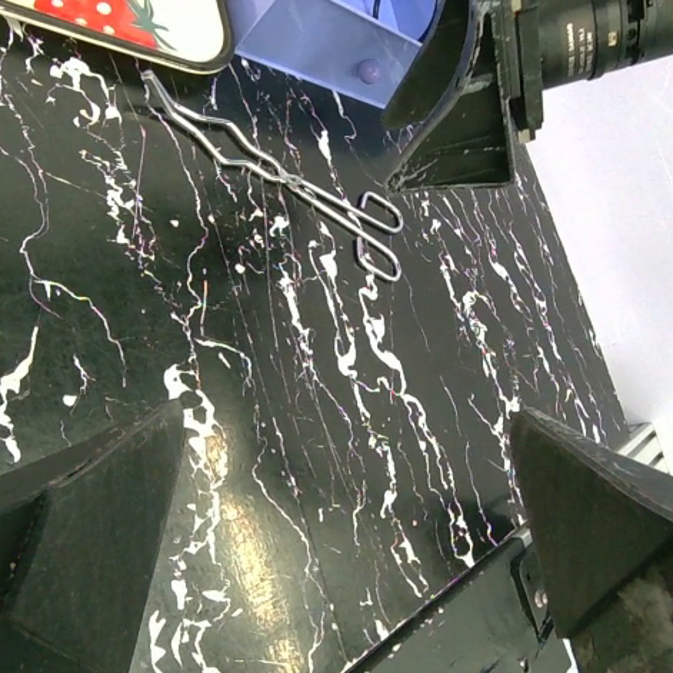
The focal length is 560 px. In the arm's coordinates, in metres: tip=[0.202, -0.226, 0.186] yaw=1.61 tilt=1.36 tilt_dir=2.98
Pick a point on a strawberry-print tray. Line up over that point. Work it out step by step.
Strawberry-print tray: at (185, 35)
Going straight down, the gripper lands at: (109, 495)
Gap right in the image: about -0.011 m, ignoring height (the point only appears right of the landing spot because of the viewpoint)
Gap up in the image: about 0.305 m
Image right, in the arm's axes = (cos(yaw), sin(yaw)) = (cos(1.61), sin(1.61)) = (-0.039, 0.999)
Image up, in the arm's axes = (-sin(yaw), cos(yaw)) = (-0.999, -0.039)
Move = gap right * image right + gap up * image up = -0.011 * (-0.039, 0.999) + 0.305 * (-0.999, -0.039) = (-0.304, -0.023) m
New position = tip + move = (0.202, -0.226) + (-0.304, -0.023) = (-0.102, -0.249) m
Length of the move = sqrt((-0.304)^2 + (-0.023)^2) = 0.305 m
Already lined up (within 0.02 m)? 0.305 >= 0.02, so no
